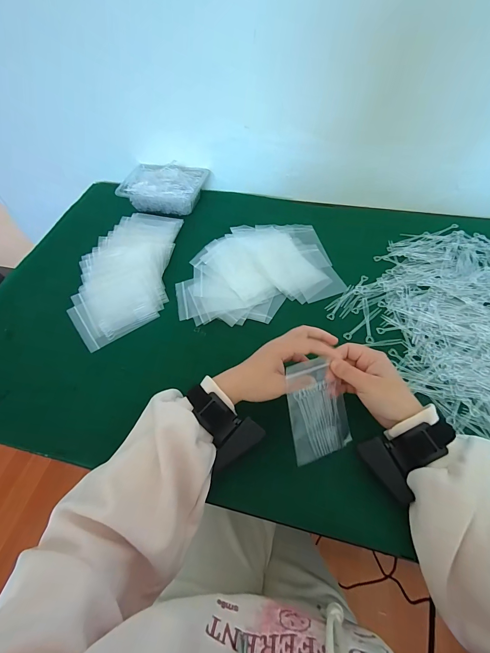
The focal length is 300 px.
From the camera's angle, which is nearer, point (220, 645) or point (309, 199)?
point (220, 645)

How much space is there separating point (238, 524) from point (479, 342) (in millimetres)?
455

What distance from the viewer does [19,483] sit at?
3.487 feet

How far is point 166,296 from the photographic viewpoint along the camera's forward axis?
1.760 feet

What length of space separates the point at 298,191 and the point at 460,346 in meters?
0.506

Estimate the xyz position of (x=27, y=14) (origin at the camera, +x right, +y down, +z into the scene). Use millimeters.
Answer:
(-479, -688, 670)

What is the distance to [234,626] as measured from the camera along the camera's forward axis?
26.7cm

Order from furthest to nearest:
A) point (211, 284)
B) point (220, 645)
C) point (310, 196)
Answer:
point (310, 196), point (211, 284), point (220, 645)

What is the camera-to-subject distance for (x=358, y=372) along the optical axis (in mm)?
367

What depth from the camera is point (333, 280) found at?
54.0 centimetres

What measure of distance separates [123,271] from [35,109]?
2.077 ft

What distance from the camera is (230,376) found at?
0.364m

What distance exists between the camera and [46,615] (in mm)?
222

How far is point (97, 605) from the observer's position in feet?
0.789

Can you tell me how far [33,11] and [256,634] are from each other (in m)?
1.151

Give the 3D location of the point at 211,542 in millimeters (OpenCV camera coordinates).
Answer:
(-49, 320, 451)

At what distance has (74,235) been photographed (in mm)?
694

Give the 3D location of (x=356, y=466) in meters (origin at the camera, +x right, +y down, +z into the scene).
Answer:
(0.139, 0.174, 0.379)

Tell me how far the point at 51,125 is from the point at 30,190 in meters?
0.188

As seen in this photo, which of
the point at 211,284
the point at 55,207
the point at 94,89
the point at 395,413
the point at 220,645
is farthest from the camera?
the point at 55,207

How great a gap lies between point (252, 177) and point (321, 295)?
1.297ft

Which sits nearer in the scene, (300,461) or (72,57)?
(300,461)

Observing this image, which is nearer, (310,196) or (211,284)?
(211,284)
